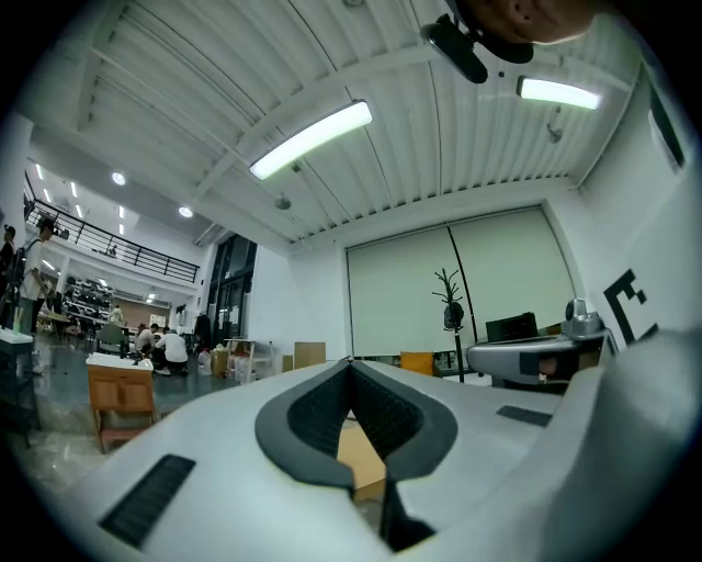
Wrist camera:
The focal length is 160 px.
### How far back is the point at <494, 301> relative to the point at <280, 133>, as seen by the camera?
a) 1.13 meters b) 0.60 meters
b

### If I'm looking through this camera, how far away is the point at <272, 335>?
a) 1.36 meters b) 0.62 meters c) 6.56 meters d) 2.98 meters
d

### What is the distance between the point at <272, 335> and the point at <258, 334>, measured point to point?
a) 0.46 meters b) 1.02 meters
a

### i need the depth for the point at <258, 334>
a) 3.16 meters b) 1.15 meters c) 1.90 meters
a

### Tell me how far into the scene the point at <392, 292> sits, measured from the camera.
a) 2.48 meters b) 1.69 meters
a

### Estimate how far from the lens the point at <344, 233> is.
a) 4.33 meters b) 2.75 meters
b

